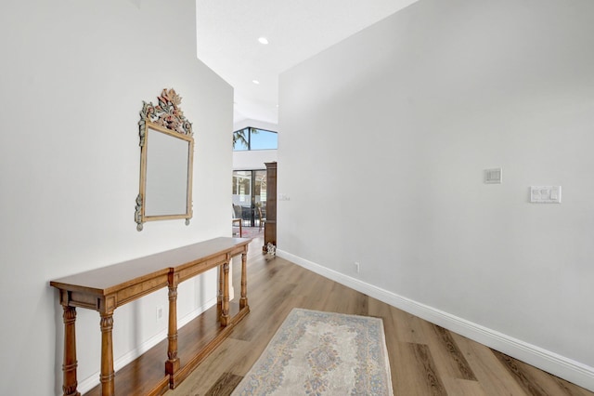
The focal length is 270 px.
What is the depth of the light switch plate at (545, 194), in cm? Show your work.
Endpoints: (529, 194), (561, 194)
Real size ≈ 22.6 cm
Size in the image = 561 - 529 = 32 px
Depth = focal length * real size / size in the image = 270 * 22.6 / 32 = 190.7 cm
